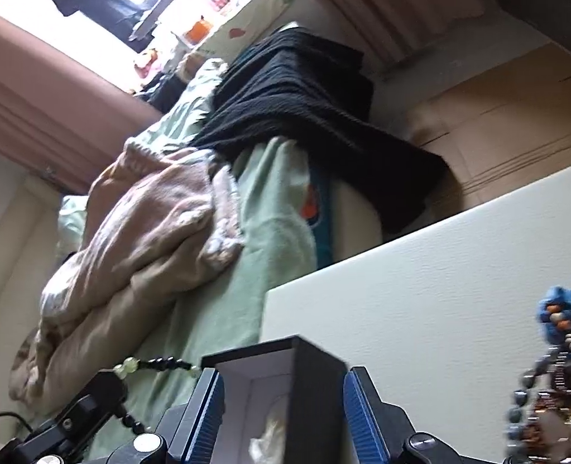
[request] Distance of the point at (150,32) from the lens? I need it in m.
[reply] Maybe 1.896 m.
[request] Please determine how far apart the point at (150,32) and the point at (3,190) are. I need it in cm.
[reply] Somewhere around 145.1 cm.
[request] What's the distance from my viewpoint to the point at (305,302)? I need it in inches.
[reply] Estimated at 11.9 in.
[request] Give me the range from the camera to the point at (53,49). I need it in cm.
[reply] That's 134.0 cm.
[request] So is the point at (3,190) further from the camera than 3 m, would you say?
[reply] Nope
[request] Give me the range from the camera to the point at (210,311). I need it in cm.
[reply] I'd say 41.4 cm.
